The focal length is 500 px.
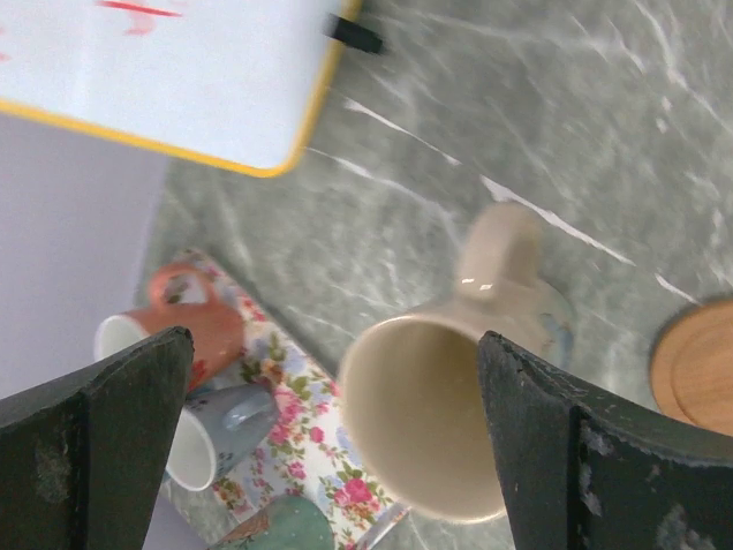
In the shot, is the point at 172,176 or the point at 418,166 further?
the point at 172,176

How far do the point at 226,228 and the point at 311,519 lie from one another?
0.27 m

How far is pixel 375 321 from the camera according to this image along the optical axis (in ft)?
1.25

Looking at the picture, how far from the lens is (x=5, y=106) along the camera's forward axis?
0.28 m

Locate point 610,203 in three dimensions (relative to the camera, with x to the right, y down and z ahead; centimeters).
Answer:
(13.7, -4.0, 28.4)

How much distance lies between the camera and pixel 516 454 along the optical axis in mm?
113

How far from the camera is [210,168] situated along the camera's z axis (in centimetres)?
43.7

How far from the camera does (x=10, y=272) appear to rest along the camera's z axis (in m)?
0.42

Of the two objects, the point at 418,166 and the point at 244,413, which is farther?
the point at 244,413

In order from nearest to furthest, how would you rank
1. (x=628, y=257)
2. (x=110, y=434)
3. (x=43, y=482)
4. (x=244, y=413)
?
(x=43, y=482)
(x=110, y=434)
(x=628, y=257)
(x=244, y=413)

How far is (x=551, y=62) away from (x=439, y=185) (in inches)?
3.78

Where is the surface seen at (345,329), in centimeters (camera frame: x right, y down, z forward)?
(-1.7, 4.3, 39.6)

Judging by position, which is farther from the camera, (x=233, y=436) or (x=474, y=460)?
(x=233, y=436)

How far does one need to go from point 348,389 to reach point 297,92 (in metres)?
0.21

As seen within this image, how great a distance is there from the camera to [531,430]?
0.10m

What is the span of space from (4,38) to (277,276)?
0.781ft

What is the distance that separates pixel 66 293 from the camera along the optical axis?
1.561 feet

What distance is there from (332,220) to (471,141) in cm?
12.1

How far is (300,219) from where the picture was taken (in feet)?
1.30

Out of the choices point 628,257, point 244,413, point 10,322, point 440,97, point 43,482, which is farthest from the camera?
point 10,322

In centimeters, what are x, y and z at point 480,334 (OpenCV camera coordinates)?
(4.3, 2.3, 18.9)

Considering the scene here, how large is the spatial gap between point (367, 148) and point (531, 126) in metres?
0.11

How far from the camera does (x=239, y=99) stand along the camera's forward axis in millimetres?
324
